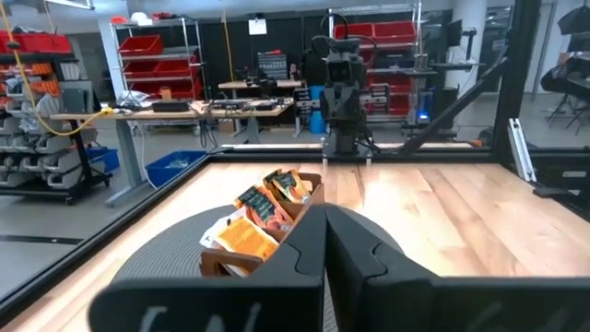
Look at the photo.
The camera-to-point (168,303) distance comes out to 35 millimetres.
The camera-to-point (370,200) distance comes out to 550 millimetres.
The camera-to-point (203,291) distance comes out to 35 millimetres.
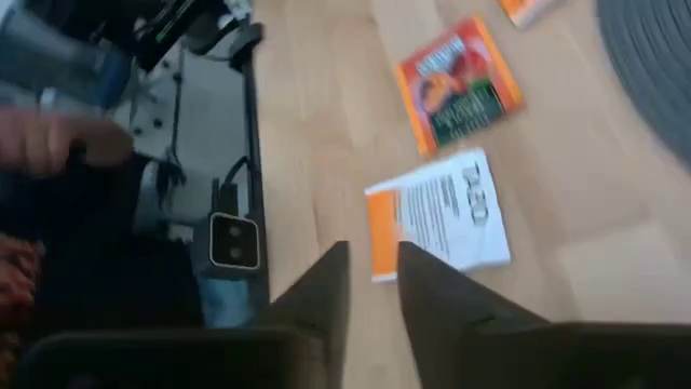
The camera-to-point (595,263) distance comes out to 154 millimetres.
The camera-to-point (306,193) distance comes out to 283 millimetres.
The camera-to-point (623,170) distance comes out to 156 millimetres.
